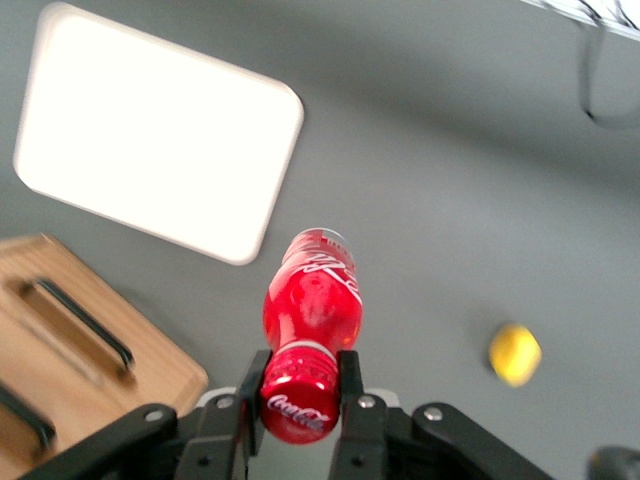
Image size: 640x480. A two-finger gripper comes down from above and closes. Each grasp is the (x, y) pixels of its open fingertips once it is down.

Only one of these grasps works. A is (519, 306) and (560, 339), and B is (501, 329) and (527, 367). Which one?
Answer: B

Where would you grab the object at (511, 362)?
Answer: [[495, 334], [538, 365]]

